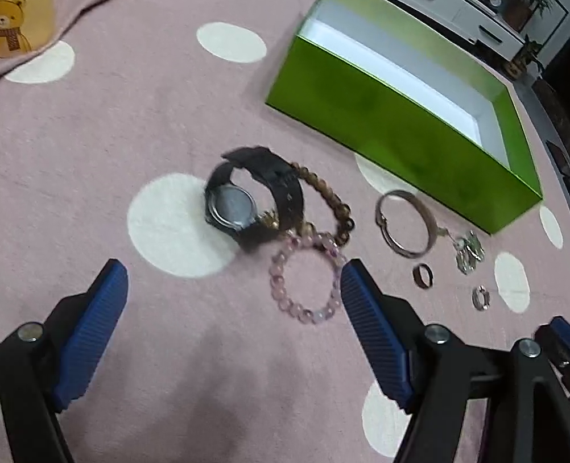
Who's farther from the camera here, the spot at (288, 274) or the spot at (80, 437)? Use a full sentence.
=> Of the spot at (288, 274) and the spot at (80, 437), the one farther from the camera is the spot at (288, 274).
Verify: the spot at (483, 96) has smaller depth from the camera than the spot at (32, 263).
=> no
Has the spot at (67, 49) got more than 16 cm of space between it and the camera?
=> yes
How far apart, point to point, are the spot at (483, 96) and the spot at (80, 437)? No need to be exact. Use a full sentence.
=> The distance of the spot at (483, 96) from the spot at (80, 437) is about 54 cm.
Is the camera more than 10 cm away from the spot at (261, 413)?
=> yes
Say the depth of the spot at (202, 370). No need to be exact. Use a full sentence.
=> Measured from the camera, the spot at (202, 370) is 18 cm away.
